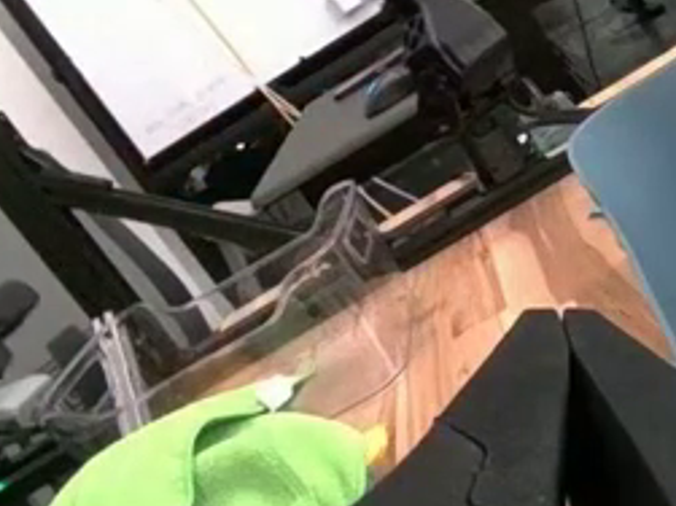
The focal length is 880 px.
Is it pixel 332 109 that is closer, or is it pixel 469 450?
pixel 469 450

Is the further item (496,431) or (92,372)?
(92,372)

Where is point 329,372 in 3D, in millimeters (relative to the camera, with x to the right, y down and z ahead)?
(-3, 86, 646)

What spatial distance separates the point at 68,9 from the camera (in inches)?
145.36

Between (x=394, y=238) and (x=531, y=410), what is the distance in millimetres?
752

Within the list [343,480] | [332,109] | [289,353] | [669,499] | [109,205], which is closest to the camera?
[669,499]

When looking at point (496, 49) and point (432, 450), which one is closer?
point (432, 450)

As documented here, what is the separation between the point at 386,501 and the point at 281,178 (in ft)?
3.855

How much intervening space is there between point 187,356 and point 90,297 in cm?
10.4

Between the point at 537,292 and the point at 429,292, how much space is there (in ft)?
0.440

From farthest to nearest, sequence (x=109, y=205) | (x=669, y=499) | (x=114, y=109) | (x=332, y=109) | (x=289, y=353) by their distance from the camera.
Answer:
(x=114, y=109)
(x=332, y=109)
(x=109, y=205)
(x=289, y=353)
(x=669, y=499)

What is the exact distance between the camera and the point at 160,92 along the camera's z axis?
3774 millimetres

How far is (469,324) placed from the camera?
24.00 inches

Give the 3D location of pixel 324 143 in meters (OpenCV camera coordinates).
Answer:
(-0.015, -0.155, 1.247)

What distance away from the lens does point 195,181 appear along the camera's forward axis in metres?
3.914

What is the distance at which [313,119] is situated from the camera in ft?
4.993

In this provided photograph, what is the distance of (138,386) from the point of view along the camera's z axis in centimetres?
79.2

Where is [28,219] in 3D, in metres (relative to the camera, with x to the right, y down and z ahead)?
(-0.260, -0.031, 0.801)

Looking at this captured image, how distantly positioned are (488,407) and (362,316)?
24.00 inches

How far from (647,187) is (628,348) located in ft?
1.173

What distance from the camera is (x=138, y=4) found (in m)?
3.666

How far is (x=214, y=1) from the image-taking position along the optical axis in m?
3.644

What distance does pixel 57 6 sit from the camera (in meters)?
3.693
